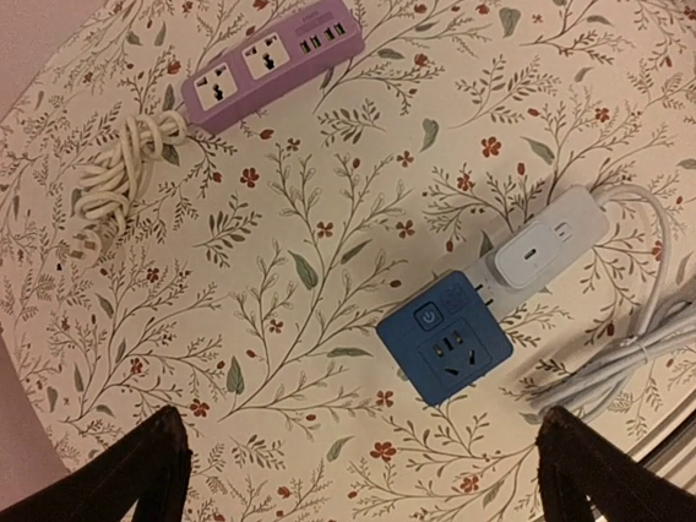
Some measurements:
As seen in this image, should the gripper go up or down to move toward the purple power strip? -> up
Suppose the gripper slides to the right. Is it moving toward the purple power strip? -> no
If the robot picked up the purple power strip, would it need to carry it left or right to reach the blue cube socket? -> right
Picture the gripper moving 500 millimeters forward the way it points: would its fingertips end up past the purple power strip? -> yes
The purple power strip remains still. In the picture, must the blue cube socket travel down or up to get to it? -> up
